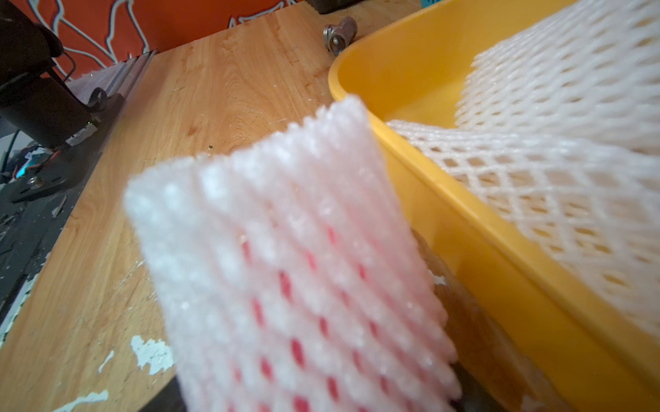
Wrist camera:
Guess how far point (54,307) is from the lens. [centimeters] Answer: Maybe 16.1 cm.
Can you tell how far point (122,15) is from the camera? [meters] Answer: About 0.457 m.
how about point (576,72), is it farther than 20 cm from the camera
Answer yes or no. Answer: No
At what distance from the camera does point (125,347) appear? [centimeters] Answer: I'd estimate 13.3 cm.
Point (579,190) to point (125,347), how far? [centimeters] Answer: The distance is about 21.7 cm.
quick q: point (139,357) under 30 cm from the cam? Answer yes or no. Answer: Yes
